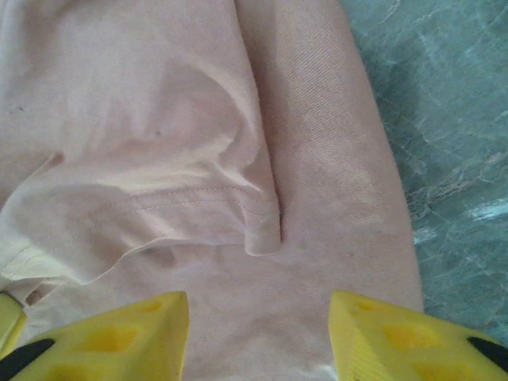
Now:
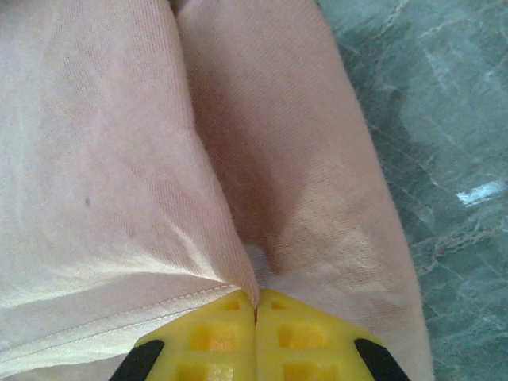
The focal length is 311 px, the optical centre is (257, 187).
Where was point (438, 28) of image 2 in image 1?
[429, 15]
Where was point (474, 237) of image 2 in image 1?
[458, 186]
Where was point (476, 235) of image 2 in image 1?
[460, 184]
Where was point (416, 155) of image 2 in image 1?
[411, 117]
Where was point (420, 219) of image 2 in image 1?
[415, 171]
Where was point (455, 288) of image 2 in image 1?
[443, 231]
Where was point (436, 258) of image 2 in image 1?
[428, 205]
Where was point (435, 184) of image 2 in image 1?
[427, 141]
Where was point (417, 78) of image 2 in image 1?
[412, 55]
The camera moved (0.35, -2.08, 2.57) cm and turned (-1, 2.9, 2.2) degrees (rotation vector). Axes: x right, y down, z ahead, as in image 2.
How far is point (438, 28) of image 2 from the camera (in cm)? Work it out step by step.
Same point in image 1: (429, 15)
Lens distortion: small
Corrected for the turn = (429, 15) rotated by (1, -2.9, -2.2) degrees = (404, 6)
Shift in x = 404 − 438 = -34 px
Pixels from centre = 404 − 257 = 147 px
Depth = (focal length × move right − pixels from centre × move ahead) / shift = (311 × 0.35 − 147 × 2.57) / (-34) = (108.85 − 377.79) / (-34) = -268.94 / (-34) = 7.9 cm
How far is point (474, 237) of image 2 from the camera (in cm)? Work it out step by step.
Same point in image 1: (458, 186)
Lens distortion: small
Corrected for the turn = (458, 186) rotated by (1, -2.9, -2.2) degrees = (436, 173)
Shift in y = 173 − 237 = -64 px
Pixels from centre = 173 − 187 = -14 px
Depth = (focal length × move down − pixels from centre × move ahead) / shift = (311 × (-2.08) − (-14) × 2.57) / (-64) = (-646.88 − (-35.98)) / (-64) = -610.9 / (-64) = 9.5 cm
